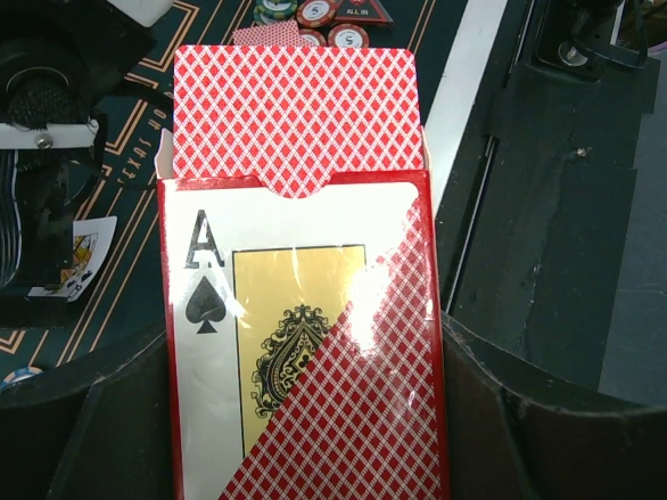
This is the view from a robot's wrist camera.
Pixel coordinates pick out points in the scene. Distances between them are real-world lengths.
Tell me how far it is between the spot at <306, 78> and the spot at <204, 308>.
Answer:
6.2 cm
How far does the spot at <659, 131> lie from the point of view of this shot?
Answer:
43.2 cm
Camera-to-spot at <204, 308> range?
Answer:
10.0 cm
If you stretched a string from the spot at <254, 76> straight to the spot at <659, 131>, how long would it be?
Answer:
47.1 cm
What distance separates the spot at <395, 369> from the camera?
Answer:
10.1 cm
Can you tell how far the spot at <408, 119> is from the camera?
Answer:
11.3 cm
